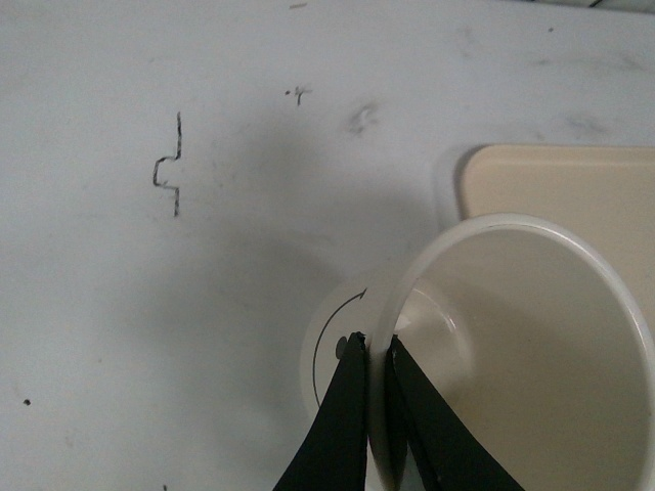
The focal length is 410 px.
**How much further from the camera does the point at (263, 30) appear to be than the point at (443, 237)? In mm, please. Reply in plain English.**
Roughly 191 mm.

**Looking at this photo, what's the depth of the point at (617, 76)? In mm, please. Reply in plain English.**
Around 329 mm.

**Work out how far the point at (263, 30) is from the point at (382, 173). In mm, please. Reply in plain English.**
My estimate is 137 mm.

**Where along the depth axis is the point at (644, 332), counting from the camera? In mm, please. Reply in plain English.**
It's 115 mm away.

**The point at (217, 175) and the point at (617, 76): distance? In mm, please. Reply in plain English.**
~328 mm

